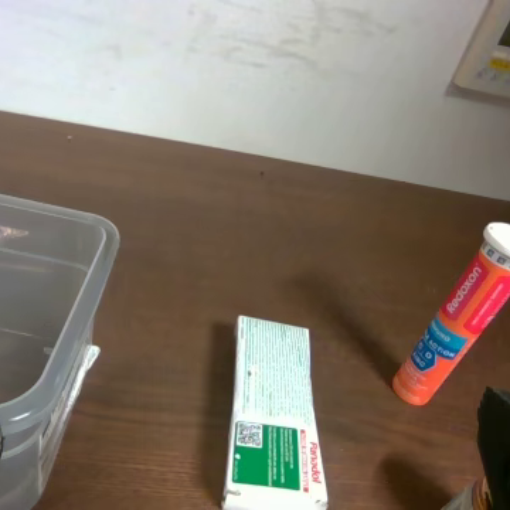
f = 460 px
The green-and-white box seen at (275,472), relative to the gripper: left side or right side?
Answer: It's right for the green-and-white box seen at (275,472).
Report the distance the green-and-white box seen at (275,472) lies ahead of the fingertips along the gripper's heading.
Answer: Around 9.1 centimetres forward.
